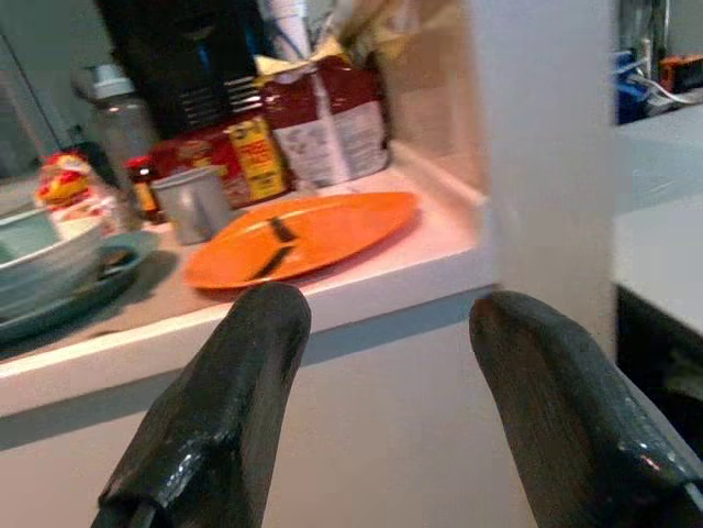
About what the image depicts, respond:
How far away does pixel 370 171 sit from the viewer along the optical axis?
0.66 m

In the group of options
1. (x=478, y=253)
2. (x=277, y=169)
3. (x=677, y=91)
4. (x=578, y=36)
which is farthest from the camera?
(x=677, y=91)

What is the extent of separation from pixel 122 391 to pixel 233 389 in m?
0.35

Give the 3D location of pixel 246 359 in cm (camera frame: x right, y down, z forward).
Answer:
(-1.7, 1.5, 6.9)

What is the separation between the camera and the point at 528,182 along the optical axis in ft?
1.04

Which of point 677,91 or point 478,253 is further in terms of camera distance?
point 677,91

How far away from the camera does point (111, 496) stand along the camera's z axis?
54 millimetres

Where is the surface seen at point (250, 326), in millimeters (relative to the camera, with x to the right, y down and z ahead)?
(-18, 11, 78)

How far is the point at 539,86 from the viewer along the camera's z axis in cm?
29.0

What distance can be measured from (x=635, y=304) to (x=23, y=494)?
55.7 cm

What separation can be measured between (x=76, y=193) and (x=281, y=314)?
69.7cm

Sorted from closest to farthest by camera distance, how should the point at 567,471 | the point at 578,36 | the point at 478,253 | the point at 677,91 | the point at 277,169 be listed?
the point at 567,471, the point at 578,36, the point at 478,253, the point at 277,169, the point at 677,91

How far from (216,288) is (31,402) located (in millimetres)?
160

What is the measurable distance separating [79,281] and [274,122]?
33.8 centimetres

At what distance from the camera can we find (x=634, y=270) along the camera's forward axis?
15.76 inches

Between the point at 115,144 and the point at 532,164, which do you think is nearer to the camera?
the point at 532,164

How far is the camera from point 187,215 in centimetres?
53.3

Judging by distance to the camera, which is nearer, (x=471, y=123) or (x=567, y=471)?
(x=567, y=471)

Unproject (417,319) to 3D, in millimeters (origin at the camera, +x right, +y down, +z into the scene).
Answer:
(52, 46, 370)

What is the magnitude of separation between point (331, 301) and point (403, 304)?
0.06 m

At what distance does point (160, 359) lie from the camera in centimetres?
34.3

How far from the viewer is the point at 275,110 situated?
63.2cm

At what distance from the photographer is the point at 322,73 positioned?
61.4cm
